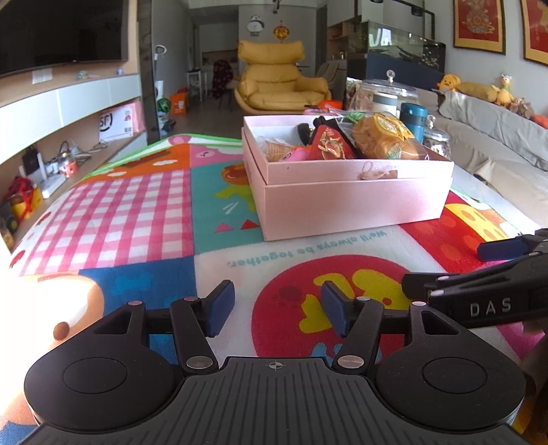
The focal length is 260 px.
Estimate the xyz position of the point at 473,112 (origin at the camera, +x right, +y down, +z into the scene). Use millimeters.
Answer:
(1673, -945, 1508)

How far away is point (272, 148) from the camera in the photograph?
288 millimetres

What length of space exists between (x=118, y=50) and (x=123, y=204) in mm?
2034

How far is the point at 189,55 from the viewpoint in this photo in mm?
4514

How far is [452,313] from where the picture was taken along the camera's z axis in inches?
4.09

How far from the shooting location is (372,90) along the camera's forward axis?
0.736 meters

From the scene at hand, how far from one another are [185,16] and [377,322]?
19.003ft

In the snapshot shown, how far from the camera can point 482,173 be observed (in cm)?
101.7

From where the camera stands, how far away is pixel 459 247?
20.6cm

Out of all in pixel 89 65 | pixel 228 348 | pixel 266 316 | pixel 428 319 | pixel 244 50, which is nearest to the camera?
pixel 428 319

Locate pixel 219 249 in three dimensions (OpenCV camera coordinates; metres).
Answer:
(-0.045, 0.019, 0.208)

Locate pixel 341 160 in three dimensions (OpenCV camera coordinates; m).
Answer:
(0.052, -0.050, 0.188)

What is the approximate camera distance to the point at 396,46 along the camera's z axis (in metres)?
1.831

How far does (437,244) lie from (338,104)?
3.271 feet

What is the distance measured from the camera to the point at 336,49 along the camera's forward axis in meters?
3.777

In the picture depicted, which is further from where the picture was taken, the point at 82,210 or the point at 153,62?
the point at 153,62

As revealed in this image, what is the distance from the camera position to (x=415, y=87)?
1.942m

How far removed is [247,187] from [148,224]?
0.401 feet

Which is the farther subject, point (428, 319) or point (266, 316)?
point (266, 316)

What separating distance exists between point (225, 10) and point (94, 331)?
615.4 cm

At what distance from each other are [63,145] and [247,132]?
64.17 inches

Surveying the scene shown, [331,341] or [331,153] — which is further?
[331,153]

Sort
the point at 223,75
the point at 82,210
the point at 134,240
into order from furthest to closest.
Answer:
the point at 223,75, the point at 82,210, the point at 134,240
